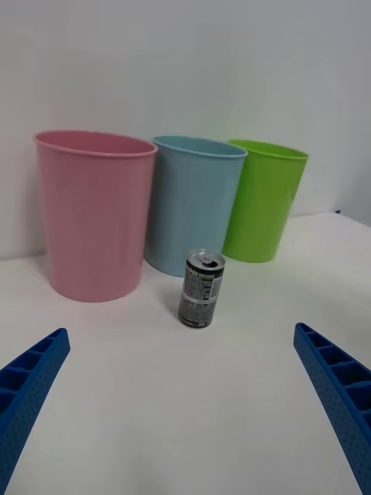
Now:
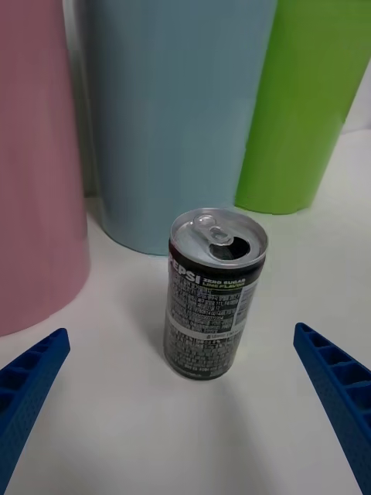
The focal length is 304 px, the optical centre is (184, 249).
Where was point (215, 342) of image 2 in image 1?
[201, 305]
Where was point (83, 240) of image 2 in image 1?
[142, 262]
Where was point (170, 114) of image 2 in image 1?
[191, 207]
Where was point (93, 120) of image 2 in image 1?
[153, 204]
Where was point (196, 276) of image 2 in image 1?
[196, 272]
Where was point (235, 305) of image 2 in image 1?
[210, 287]
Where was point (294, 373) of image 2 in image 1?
[239, 330]
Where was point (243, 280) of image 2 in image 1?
[213, 275]
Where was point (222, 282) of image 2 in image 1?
[205, 275]
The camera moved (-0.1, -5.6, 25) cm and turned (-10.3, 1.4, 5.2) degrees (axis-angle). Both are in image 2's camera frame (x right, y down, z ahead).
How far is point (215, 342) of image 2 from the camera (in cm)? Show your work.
In image 1: (201, 305)
Lens distortion: small
Without the rotation = (201, 305) rotated by (10.3, -1.4, -5.2) degrees = (196, 248)
Shift in y = 248 - 342 = -94 px
Pixels from centre = 248 - 249 = -1 px
Depth = (focal length × move down - pixels from centre × move ahead) / shift = (304 × (-5.6) - (-1) × 25) / (-94) = (-1702.4 - (-25)) / (-94) = -1677.4 / (-94) = 17.8 cm
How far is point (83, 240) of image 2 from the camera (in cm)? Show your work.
In image 1: (142, 262)
Lens distortion: small
Without the rotation = (142, 262) rotated by (10.3, -1.4, -5.2) degrees = (133, 211)
Shift in x = 133 - 83 = 50 px
Pixels from centre = 133 - 184 = -51 px
Depth = (focal length × move right - pixels from centre × move ahead) / shift = (304 × (-0.1) - (-51) × 25) / 50 = (-30.4 - (-1275)) / 50 = 1244.6 / 50 = 24.9 cm
